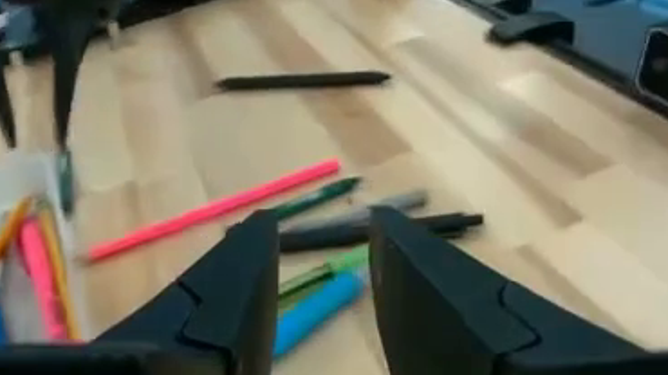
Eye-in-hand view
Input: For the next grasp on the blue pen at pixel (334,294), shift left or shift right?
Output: right
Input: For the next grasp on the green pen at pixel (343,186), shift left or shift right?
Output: right
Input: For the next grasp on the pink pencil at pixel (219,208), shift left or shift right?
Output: left
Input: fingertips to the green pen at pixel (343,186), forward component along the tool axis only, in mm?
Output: roughly 230 mm
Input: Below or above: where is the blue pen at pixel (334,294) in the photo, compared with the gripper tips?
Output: below
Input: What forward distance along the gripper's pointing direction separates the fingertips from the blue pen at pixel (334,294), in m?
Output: roughly 0.145 m
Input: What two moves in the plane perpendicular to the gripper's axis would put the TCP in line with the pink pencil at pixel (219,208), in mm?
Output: 44 mm to the left / 111 mm down
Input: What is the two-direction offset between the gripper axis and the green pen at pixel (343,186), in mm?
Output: 32 mm to the right / 96 mm down
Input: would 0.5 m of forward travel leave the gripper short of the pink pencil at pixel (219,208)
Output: no
